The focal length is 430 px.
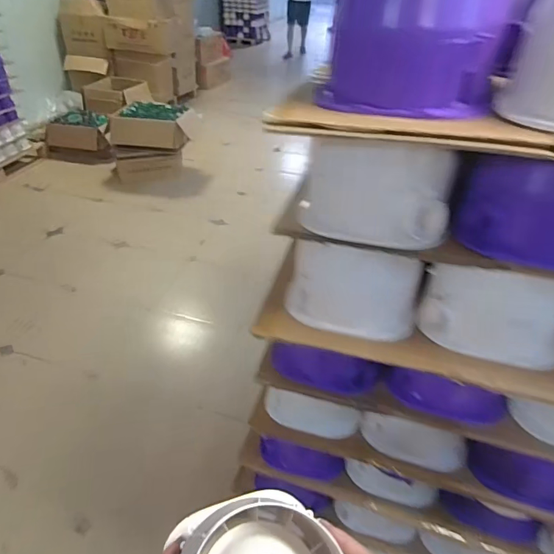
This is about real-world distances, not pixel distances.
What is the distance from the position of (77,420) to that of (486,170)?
7.810ft

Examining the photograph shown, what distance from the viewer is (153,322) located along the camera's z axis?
2.41 m

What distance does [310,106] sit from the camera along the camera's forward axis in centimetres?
37.1

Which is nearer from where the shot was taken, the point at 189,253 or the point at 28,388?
the point at 28,388

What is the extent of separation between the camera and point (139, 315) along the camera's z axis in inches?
96.12

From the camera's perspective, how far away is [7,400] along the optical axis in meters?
2.00

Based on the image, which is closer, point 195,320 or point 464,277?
point 464,277

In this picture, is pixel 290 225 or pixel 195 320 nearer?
pixel 290 225

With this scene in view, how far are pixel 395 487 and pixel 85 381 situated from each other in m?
2.06

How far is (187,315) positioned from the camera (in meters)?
2.49

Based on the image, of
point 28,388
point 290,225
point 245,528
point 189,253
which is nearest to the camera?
point 245,528

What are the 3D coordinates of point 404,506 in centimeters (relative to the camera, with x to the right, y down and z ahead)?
(18.7, 34.5, 63.3)

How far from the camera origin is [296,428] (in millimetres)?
606

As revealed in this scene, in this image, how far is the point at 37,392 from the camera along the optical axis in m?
2.10

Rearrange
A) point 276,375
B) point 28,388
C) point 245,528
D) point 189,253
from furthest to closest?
point 189,253
point 28,388
point 276,375
point 245,528

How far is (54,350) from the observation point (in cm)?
219.6

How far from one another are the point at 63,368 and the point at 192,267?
937 millimetres

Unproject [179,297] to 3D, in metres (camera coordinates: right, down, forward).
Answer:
(-0.599, 0.133, 2.529)

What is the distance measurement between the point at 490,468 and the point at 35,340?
2.24 meters

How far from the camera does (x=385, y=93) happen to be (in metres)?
0.35

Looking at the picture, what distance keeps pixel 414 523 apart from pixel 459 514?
65 millimetres

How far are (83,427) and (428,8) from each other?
2.43m

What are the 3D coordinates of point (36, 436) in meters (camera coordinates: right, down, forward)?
(-1.229, 0.818, 2.039)
